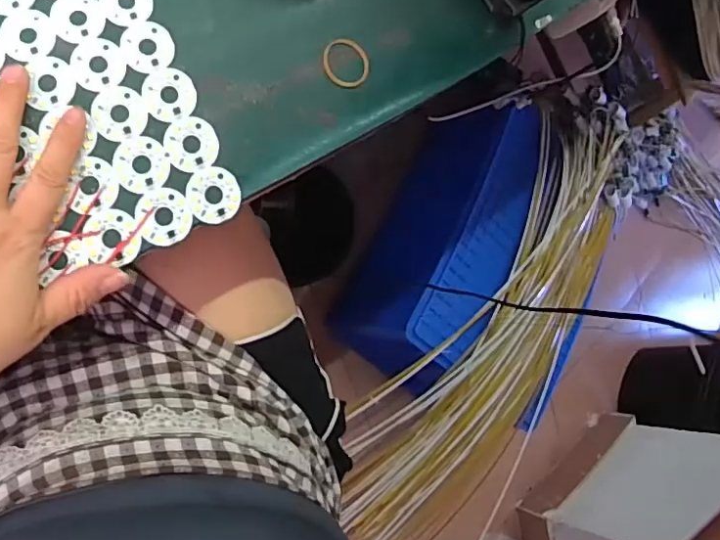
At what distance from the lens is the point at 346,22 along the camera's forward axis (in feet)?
1.238

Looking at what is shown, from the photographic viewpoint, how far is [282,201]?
114.9 cm

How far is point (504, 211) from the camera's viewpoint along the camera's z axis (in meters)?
1.089

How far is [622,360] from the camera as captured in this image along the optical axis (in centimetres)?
181.4

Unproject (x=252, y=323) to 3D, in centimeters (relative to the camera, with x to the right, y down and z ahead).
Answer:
(-8.1, 4.0, 45.8)

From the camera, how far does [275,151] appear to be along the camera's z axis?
1.124 ft

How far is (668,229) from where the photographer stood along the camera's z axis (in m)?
2.013

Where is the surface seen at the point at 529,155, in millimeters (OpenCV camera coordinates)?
(341, -195, 1132)

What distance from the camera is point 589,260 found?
45.90 inches

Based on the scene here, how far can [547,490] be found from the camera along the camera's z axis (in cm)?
151.7

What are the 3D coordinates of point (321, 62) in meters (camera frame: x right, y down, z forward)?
(-0.020, -0.128, 0.363)

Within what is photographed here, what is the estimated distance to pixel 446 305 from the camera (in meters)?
1.008
